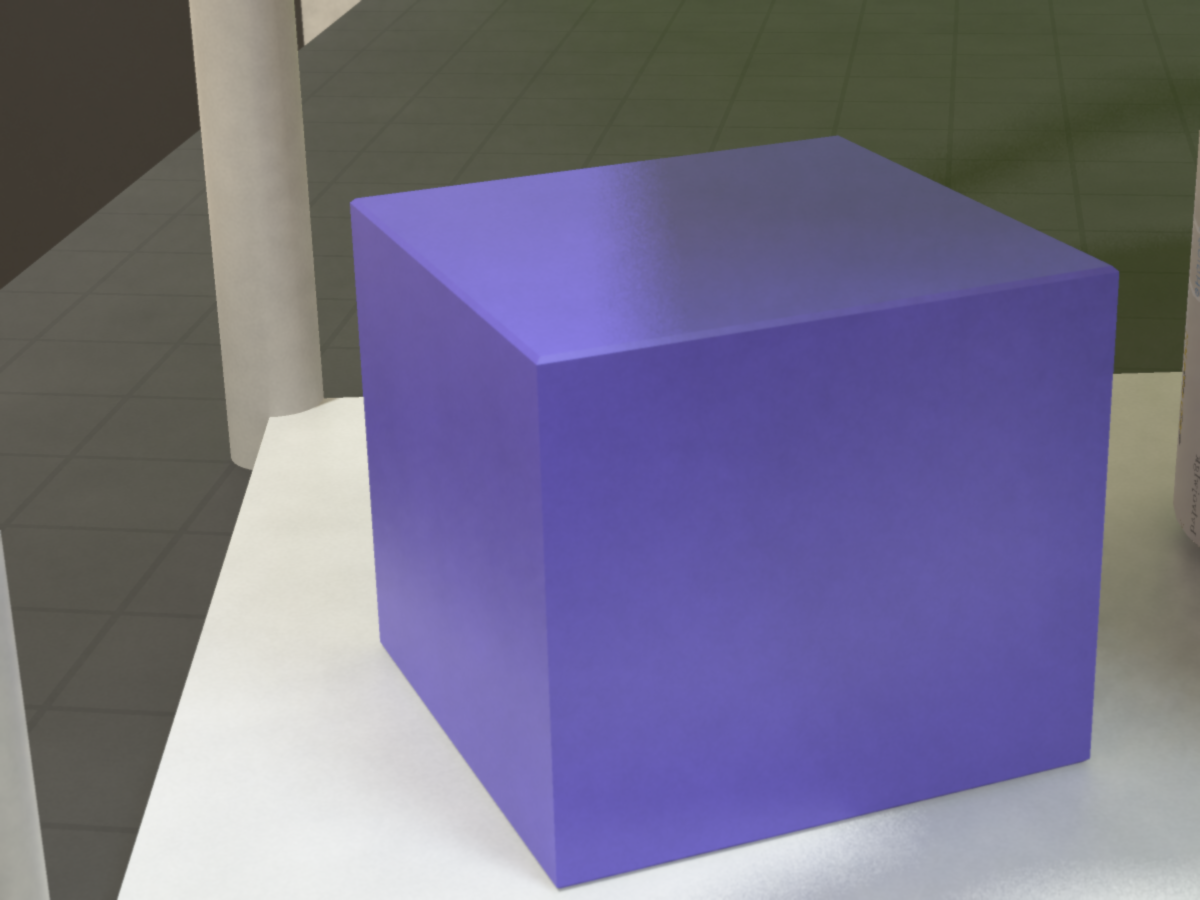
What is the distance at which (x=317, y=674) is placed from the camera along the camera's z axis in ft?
1.30

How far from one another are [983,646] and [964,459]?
1.22 inches

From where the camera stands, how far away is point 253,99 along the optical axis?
0.49m

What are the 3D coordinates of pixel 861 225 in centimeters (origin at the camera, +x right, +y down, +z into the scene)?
(4.0, -3.4, 35.5)

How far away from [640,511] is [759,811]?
5.4cm

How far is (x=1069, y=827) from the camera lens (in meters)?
0.34

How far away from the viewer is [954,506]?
1.101 ft

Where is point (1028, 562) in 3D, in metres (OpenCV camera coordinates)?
(0.063, 0.017, 0.344)

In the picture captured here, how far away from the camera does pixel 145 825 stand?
0.35 m

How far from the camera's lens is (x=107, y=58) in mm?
1678

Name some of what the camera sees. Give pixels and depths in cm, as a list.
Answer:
- box [733, 491]: 32.1 cm

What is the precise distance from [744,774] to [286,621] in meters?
0.11

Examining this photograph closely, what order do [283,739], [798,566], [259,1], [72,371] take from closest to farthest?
[798,566], [283,739], [259,1], [72,371]

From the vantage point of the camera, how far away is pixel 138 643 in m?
0.44

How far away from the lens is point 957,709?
34.9 cm

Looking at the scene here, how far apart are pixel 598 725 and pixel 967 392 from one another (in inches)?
2.76

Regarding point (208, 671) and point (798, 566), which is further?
point (208, 671)

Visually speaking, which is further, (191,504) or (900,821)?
(191,504)
